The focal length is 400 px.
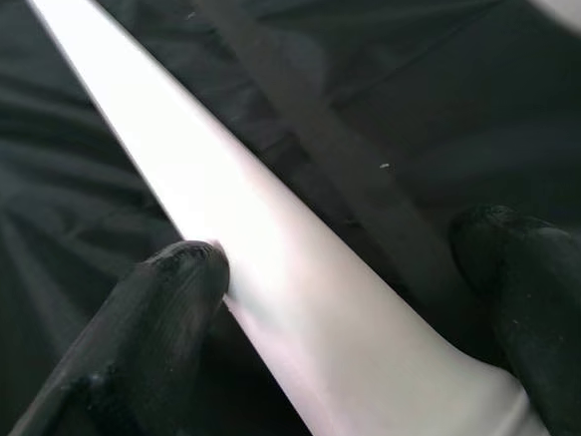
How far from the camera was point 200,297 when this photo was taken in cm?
8.4

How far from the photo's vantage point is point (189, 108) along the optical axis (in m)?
0.144

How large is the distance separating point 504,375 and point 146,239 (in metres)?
0.114

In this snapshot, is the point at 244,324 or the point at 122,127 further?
the point at 122,127

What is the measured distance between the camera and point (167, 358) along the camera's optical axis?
70mm

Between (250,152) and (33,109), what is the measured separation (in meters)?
0.128

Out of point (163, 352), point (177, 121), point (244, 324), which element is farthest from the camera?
point (177, 121)

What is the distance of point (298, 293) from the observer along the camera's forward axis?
95 millimetres

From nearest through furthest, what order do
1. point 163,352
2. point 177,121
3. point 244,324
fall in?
point 163,352 → point 244,324 → point 177,121

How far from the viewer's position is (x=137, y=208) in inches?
5.95

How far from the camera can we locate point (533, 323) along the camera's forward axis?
0.070 metres

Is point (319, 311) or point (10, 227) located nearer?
point (319, 311)

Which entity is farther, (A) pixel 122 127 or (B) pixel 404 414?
(A) pixel 122 127

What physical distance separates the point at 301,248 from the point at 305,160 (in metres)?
0.049

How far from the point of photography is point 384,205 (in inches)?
4.84

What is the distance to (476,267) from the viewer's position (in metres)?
0.086

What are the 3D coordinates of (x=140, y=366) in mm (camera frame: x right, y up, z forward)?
(-23, -23, 62)

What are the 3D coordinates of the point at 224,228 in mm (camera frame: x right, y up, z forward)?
(-17, -3, 107)

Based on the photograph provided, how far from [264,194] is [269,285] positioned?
0.095ft

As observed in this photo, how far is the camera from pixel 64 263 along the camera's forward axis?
149mm

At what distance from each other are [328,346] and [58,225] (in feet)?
0.411

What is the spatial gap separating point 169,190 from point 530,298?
3.91 inches

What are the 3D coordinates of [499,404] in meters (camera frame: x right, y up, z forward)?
(0.040, -0.036, 0.076)
